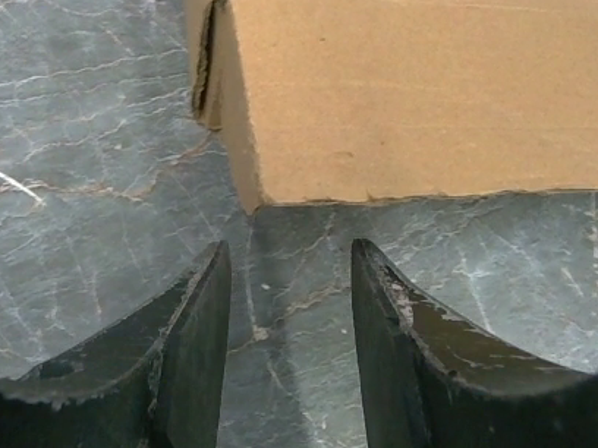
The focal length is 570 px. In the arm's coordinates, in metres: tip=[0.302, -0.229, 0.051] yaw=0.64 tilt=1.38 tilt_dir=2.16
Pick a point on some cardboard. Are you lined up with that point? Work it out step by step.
Cardboard: pixel (428, 12)
Where the gripper would land if it went straight down: (284, 257)
Offset right in the picture ≈ 0.034 m
Offset up in the picture ≈ 0.062 m
Picture right, in the arm's axes = (cos(yaw), sin(yaw)) = (cos(0.64), sin(0.64)) = (0.802, 0.597)
Picture up, in the arm's axes = (-sin(yaw), cos(yaw)) = (-0.597, 0.802)
Move = offset right × picture right + offset up × picture up = 0.034 × (0.802, 0.597) + 0.062 × (-0.597, 0.802) = (-0.010, 0.070) m
New position = tip + move = (0.302, -0.229) + (-0.010, 0.070) = (0.292, -0.159) m
Length of the move = √((-0.010)² + 0.070²) = 0.071 m
Lined up (within 0.02 m)? 0.071 ≥ 0.02, so no
